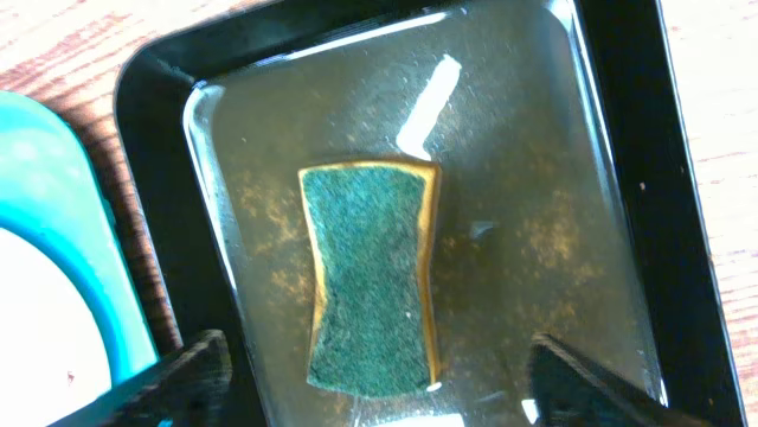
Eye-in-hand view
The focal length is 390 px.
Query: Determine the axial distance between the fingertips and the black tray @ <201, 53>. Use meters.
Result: 0.093m more.
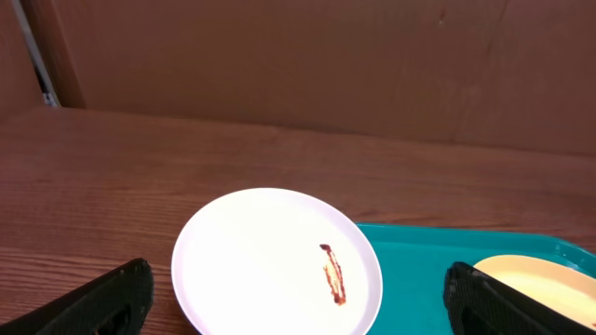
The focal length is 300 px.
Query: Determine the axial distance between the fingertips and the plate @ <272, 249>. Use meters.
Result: 0.172m more.
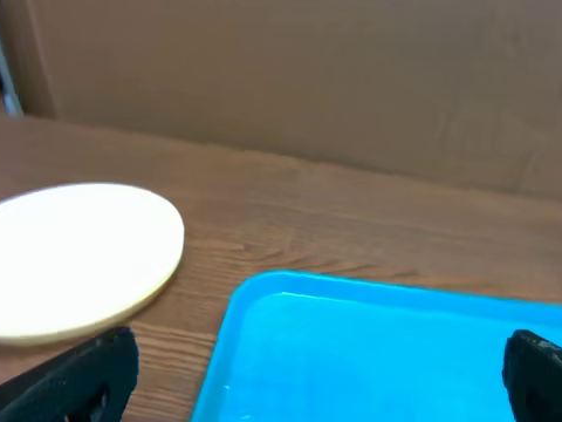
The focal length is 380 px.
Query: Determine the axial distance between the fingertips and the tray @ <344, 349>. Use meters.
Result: 0.150m more.
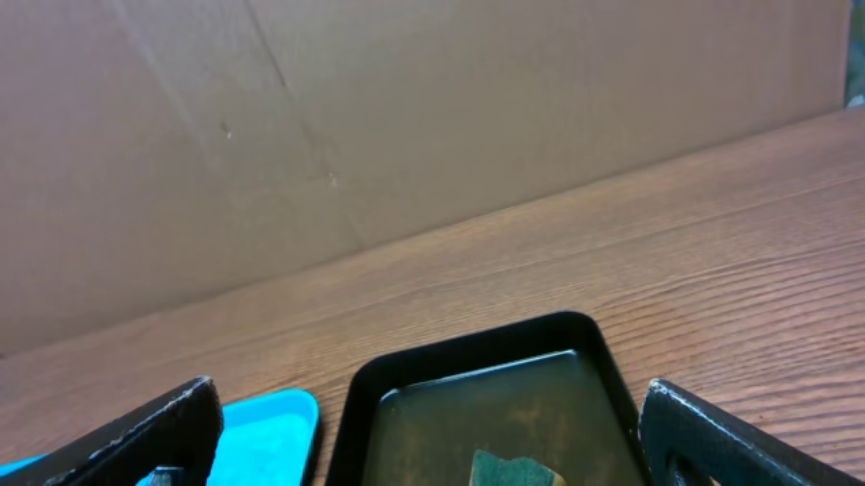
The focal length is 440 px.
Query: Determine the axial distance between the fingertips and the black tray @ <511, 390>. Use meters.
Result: 0.178m more.
